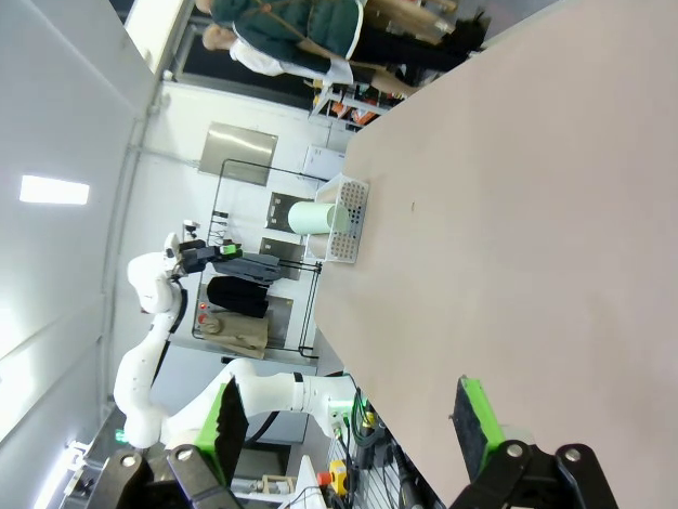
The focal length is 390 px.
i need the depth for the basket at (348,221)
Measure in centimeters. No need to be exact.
About 91 cm from the camera.
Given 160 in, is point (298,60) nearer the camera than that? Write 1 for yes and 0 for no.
1
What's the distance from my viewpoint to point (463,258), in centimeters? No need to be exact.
The depth is 48 cm.
